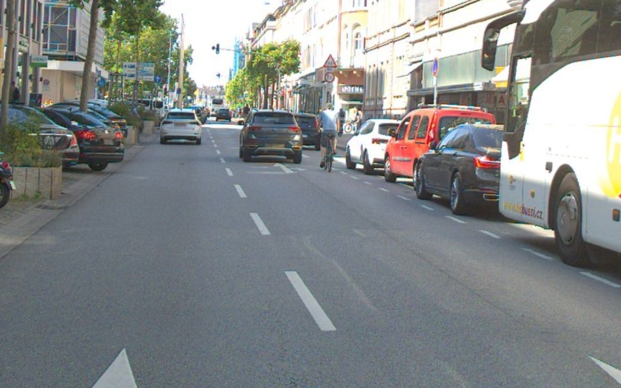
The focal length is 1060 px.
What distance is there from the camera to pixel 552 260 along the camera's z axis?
1241 cm

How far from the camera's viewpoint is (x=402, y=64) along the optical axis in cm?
6371

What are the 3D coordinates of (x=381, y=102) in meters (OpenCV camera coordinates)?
(4.73, -5.77, 70.25)

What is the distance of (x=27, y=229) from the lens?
45.7 feet

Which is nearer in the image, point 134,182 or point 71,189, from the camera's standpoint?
point 71,189

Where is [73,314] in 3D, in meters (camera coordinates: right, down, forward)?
(-1.82, 0.88, 8.16)

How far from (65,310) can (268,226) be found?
6462mm

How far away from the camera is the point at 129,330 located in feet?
24.9

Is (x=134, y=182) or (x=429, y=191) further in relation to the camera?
(x=134, y=182)

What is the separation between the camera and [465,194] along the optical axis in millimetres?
17624

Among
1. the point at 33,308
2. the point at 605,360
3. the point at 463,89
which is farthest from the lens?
the point at 463,89

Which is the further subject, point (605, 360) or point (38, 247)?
point (38, 247)

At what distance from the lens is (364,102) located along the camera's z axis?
252 ft

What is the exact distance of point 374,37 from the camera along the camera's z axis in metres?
73.8

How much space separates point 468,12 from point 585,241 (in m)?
37.4

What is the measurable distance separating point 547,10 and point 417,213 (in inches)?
200

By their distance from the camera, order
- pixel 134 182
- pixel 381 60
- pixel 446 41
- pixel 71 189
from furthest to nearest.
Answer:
pixel 381 60, pixel 446 41, pixel 134 182, pixel 71 189

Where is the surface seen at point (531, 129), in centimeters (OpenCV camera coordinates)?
(280, -79, 1352)

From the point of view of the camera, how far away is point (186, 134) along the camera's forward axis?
44.2 meters

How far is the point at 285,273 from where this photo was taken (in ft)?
34.1

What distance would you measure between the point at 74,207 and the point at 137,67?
5487 cm

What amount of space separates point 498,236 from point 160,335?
8039 mm

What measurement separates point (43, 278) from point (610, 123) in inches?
232
